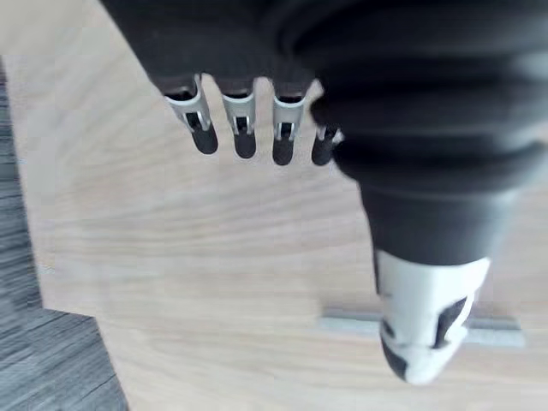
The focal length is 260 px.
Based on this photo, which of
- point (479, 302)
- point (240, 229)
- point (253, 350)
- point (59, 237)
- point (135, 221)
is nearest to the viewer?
point (479, 302)

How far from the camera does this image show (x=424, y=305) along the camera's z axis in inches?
2.19

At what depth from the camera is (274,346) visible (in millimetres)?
324

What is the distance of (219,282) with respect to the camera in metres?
0.340

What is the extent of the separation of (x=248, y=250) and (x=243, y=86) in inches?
8.77

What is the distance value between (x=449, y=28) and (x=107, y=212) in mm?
477

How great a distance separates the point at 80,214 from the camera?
1.442ft

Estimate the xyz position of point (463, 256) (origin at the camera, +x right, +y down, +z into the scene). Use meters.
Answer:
(0.035, 0.009, 0.050)

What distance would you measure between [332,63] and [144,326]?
51.8 cm

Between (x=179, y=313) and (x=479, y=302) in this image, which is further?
(x=179, y=313)

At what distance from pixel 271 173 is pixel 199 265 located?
17.0 cm

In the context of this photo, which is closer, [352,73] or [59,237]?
[352,73]

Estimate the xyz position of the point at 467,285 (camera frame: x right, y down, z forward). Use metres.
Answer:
(0.037, 0.015, 0.051)

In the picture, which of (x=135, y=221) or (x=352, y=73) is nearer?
(x=352, y=73)

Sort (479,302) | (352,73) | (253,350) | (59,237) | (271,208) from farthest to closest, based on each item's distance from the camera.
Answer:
(59,237) → (253,350) → (271,208) → (479,302) → (352,73)

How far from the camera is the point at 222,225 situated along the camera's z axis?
0.316m

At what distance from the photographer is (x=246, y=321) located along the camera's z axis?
33.6 centimetres

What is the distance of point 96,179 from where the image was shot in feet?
1.314

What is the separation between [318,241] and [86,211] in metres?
0.401

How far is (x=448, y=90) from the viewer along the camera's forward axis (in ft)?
0.120

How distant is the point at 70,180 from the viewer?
0.431 m

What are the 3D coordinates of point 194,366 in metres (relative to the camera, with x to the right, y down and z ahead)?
(-0.137, 0.246, 0.412)

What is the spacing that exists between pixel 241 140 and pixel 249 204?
0.130 metres
